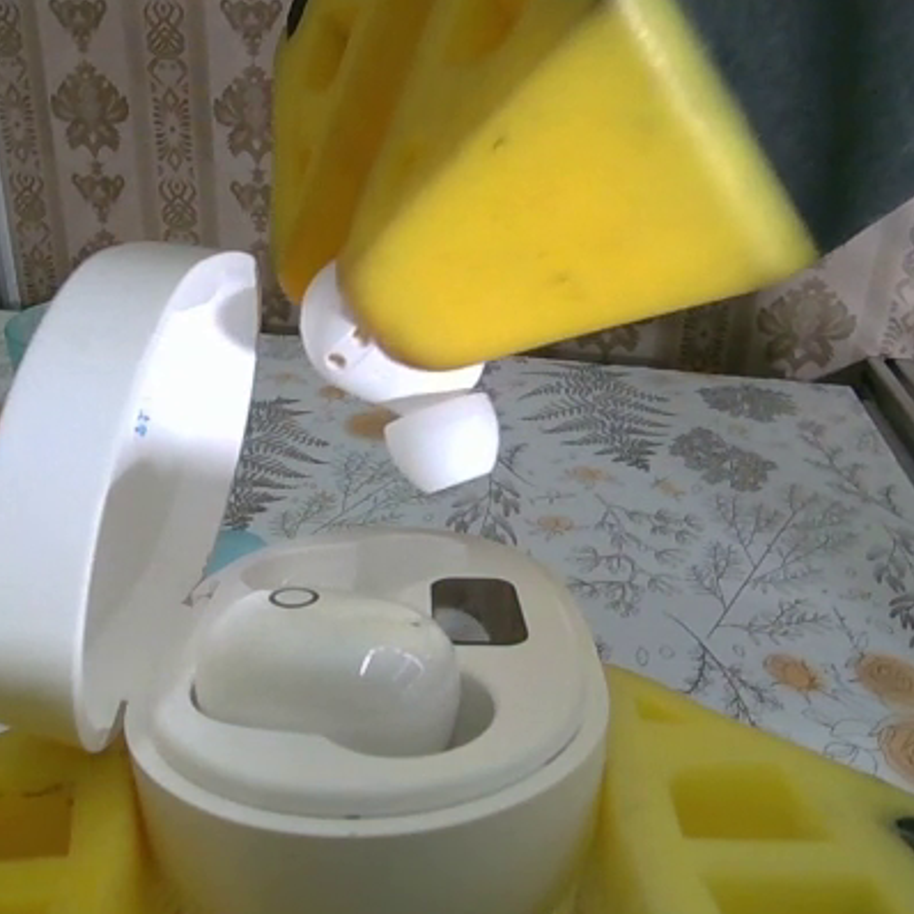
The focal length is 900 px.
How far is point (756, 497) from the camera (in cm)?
48.2
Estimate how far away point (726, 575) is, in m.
0.417
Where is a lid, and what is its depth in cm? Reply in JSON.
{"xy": [115, 448], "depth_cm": 5.6}
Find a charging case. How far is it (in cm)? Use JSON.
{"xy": [290, 839], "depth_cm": 5.7}
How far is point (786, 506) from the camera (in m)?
0.472
